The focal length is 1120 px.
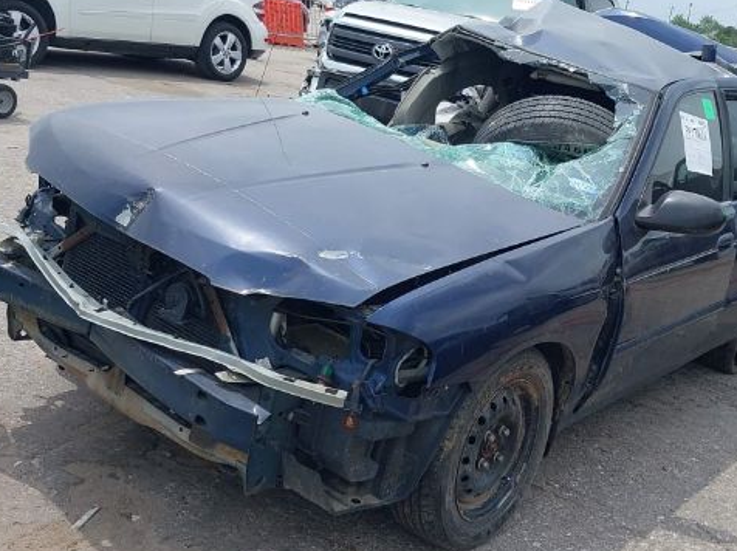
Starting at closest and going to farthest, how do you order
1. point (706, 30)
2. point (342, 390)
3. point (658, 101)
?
point (342, 390) < point (658, 101) < point (706, 30)

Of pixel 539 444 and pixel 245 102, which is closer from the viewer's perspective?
pixel 539 444

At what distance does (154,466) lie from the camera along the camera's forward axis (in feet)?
13.7

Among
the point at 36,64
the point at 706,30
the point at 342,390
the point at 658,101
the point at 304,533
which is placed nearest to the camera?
the point at 342,390

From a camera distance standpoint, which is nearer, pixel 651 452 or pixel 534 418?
pixel 534 418

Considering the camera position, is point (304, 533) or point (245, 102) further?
point (245, 102)

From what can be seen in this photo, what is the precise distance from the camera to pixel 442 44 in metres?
5.45

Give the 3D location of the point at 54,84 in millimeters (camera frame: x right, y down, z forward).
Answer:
(-3460, -2116, 12458)

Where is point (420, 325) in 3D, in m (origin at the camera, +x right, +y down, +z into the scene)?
(0.15, 0.15, 3.27)

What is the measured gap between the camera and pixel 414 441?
138 inches

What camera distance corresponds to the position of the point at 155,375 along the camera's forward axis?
3456mm

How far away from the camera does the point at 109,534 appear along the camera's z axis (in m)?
3.70

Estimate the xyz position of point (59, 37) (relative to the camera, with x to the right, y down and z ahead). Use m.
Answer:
(-3.56, -2.74, 12.98)

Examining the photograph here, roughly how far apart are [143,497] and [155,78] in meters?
11.0

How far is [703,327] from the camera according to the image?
521 centimetres

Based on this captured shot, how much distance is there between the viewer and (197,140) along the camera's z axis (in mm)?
4151

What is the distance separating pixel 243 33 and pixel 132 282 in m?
11.5

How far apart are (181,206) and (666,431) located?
2.95 meters

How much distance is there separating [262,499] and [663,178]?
2.05m

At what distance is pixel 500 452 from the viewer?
157 inches

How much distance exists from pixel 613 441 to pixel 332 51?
731cm

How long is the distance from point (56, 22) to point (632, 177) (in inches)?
386

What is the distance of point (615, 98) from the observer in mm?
4754
